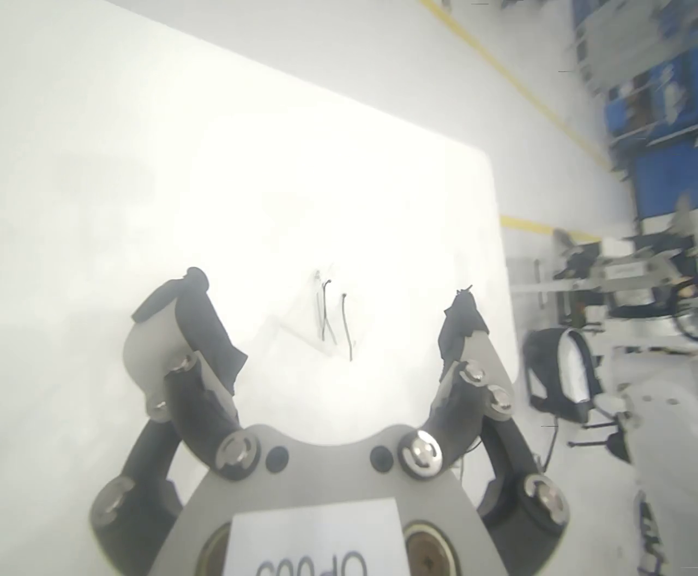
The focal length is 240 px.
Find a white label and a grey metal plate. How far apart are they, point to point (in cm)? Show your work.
White label: pixel (316, 537), depth ≈ 4.7 cm
Grey metal plate: pixel (322, 469), depth ≈ 5.7 cm
Difference in the image plane ≈ 0.5 cm
Depth difference = 5.7 - 4.7 = 1.0 cm
Straight-line distance = √(difference in the image plane² + depth difference²) = √(0.5² + 1.0²) = 1.1 cm
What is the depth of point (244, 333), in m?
0.275
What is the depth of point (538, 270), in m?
2.416
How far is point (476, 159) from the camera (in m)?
0.599
